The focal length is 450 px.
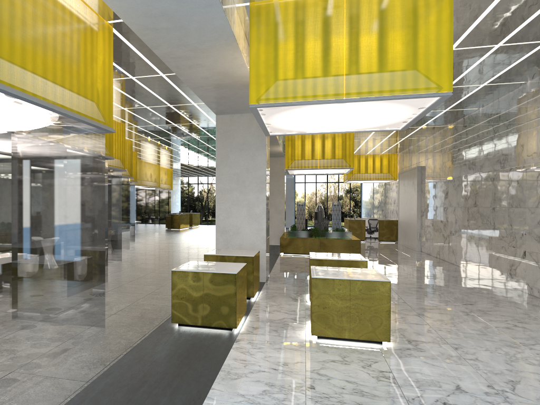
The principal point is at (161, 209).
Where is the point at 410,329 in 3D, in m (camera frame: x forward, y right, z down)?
(8.87, 4.90, 2.36)

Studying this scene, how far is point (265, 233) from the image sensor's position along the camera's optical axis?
1423 centimetres

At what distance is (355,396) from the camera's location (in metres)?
5.72

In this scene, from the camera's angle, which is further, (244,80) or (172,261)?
(172,261)

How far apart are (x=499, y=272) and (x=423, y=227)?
9695mm

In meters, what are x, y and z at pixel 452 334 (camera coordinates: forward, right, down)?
(8.55, 5.53, 2.37)

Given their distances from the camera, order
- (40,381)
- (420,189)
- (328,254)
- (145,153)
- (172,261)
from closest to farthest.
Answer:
(40,381)
(328,254)
(172,261)
(420,189)
(145,153)

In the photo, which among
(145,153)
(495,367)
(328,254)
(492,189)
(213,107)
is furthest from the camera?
(145,153)

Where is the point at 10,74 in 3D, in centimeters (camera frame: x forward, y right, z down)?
(580, -193, -174)

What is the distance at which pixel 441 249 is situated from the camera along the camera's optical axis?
20511mm

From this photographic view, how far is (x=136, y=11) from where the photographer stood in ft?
22.4

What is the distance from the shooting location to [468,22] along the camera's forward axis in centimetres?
849

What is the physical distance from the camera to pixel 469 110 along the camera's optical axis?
16.3 meters

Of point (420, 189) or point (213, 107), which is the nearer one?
point (213, 107)

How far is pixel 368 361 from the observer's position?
7026 mm

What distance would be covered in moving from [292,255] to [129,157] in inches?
382

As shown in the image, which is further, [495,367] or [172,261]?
[172,261]

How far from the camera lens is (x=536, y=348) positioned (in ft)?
25.3

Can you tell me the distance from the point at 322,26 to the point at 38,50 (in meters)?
4.59

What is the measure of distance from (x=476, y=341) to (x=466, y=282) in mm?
7488

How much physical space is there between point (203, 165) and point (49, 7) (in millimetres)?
33560

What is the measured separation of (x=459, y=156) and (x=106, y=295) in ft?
50.7

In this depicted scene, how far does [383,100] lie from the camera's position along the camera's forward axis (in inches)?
285
